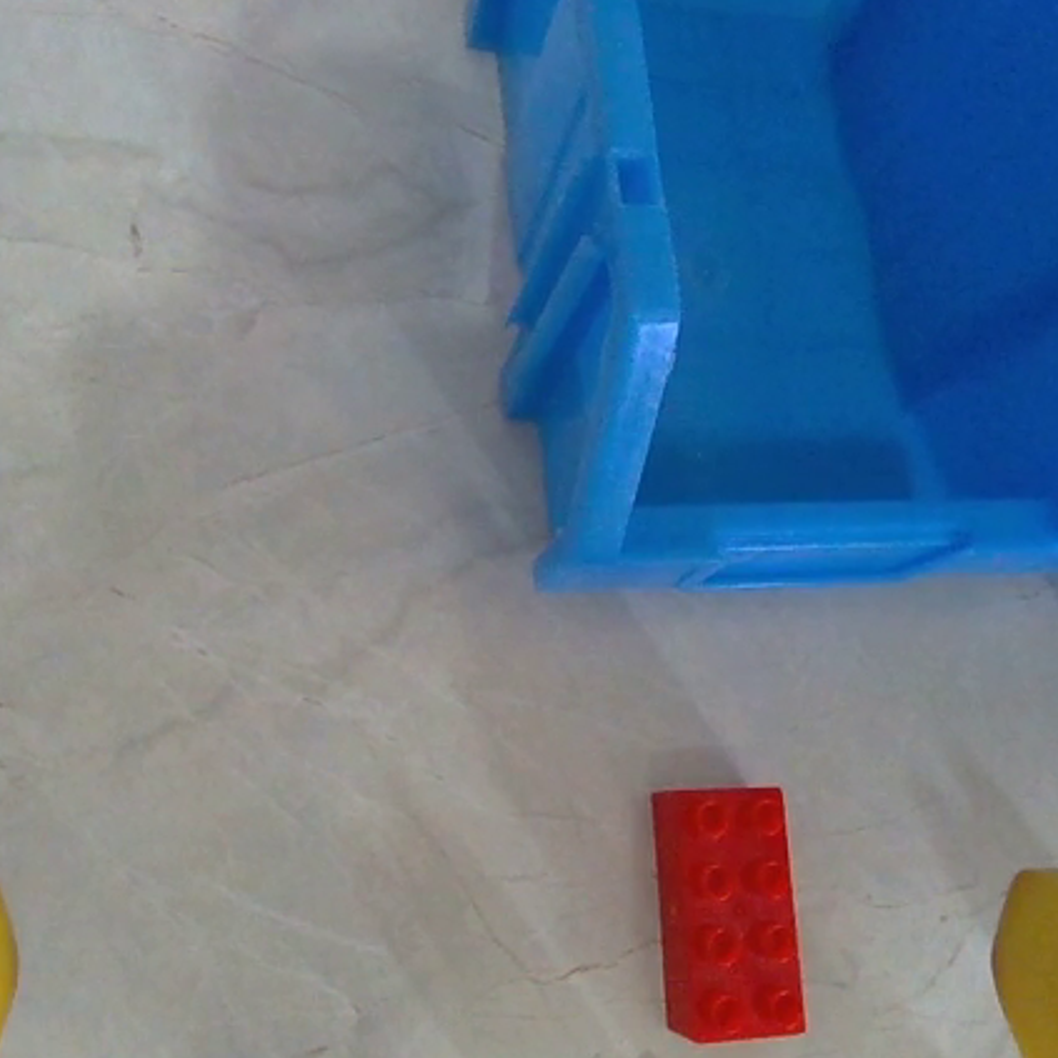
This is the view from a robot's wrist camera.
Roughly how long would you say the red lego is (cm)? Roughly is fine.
about 6 centimeters

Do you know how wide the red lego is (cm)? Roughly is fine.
about 4 centimeters

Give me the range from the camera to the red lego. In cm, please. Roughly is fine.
about 26 centimeters

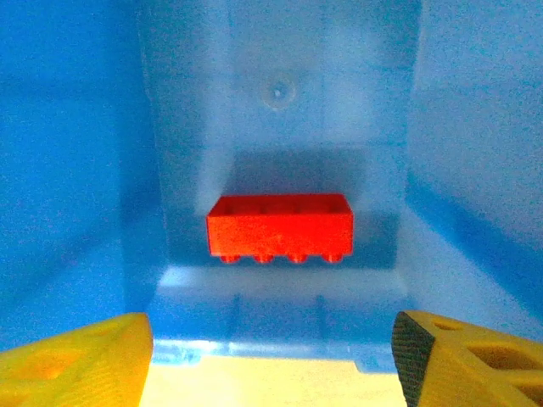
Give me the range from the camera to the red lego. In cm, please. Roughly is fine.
about 15 centimeters

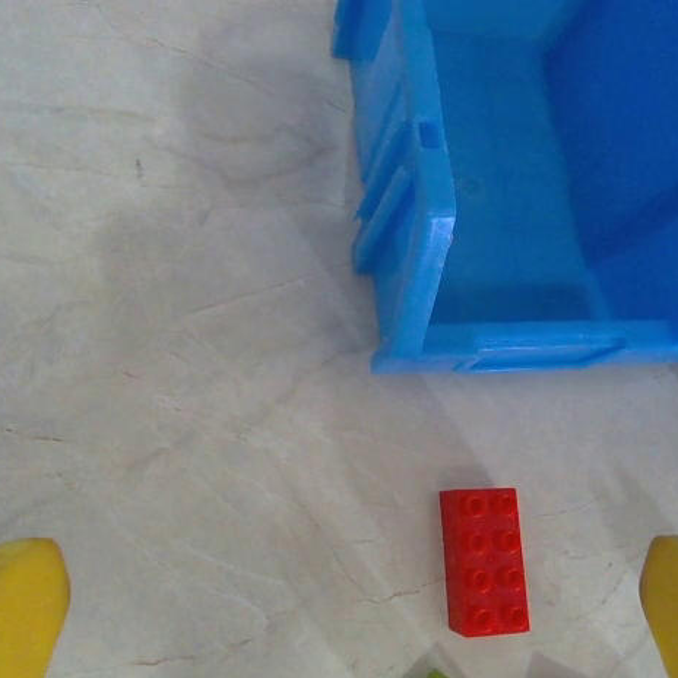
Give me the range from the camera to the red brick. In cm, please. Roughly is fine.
about 26 centimeters

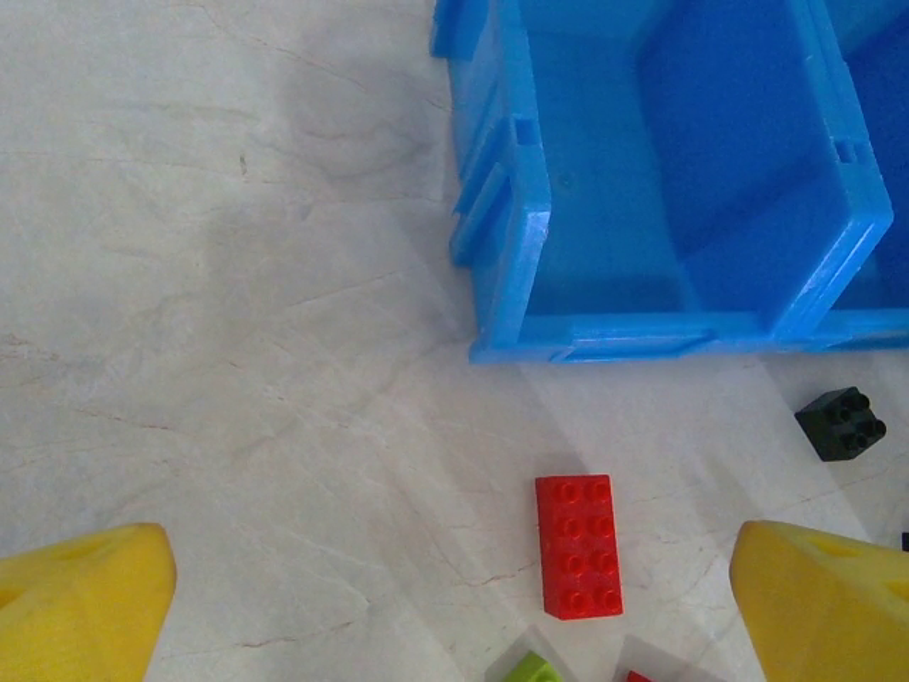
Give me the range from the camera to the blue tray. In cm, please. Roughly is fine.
about 25 centimeters

